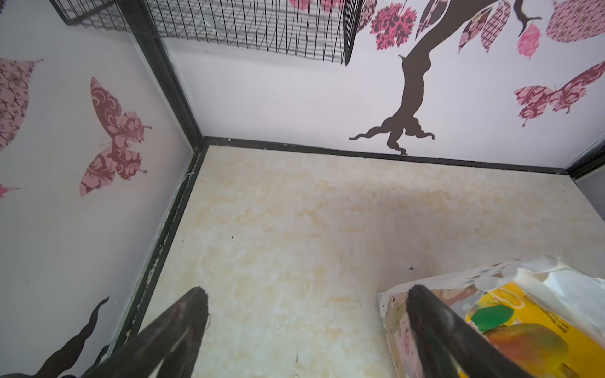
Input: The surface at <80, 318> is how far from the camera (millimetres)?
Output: 346 millimetres
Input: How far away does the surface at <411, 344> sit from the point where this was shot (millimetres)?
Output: 266 millimetres
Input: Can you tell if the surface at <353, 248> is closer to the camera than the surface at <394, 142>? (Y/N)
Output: Y
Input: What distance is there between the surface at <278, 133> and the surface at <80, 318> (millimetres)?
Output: 529 millimetres
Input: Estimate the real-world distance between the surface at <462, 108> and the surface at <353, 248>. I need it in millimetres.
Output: 447 millimetres
